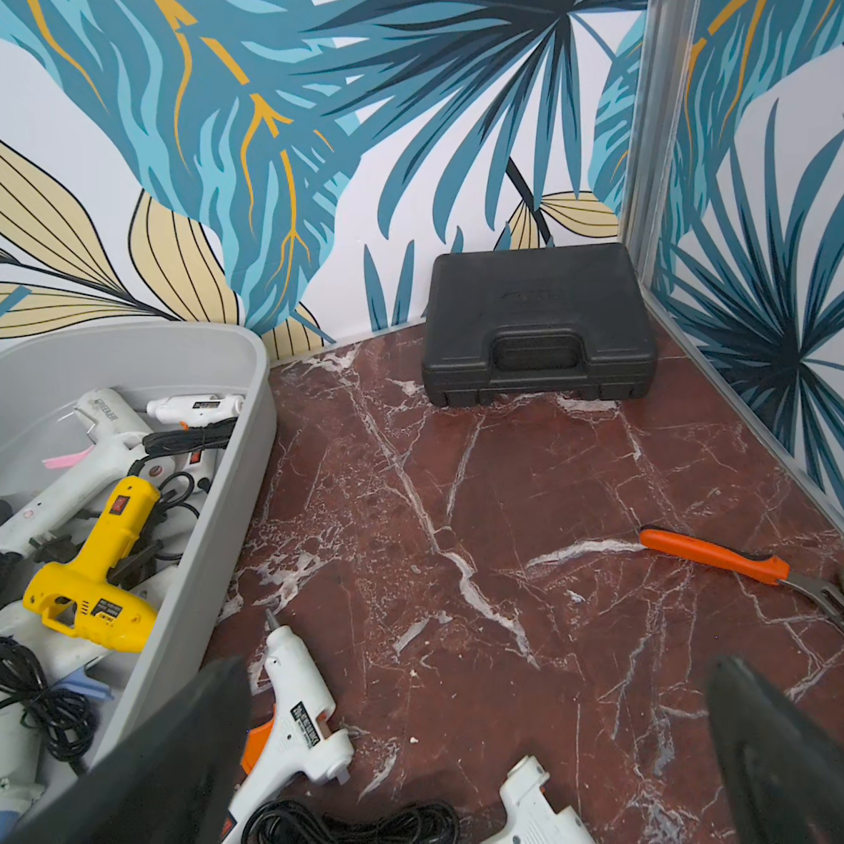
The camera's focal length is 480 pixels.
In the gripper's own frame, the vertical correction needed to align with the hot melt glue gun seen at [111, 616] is 19.7cm down.
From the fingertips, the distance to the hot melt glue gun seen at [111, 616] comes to 38.3cm.
